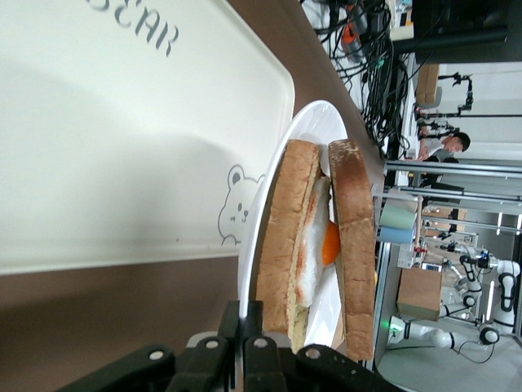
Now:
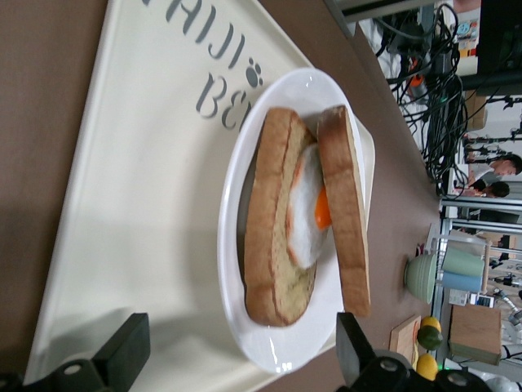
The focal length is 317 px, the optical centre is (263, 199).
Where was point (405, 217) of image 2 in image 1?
hidden
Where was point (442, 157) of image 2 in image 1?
[384, 121]
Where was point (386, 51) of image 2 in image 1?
[313, 0]
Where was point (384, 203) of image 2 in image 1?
hidden
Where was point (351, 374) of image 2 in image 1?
on the gripper
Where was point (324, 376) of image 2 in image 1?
hidden
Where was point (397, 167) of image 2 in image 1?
hidden
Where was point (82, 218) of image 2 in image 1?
out of view
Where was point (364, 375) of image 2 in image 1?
on the gripper
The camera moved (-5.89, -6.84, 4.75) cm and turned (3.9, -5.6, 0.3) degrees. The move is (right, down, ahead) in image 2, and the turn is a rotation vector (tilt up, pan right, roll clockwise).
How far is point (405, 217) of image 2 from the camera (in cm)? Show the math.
Same point in image 1: hidden, so can't triangulate
Depth ~ 71.7 cm
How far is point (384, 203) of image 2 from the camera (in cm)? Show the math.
Same point in image 1: hidden, so can't triangulate
Depth ~ 54.8 cm
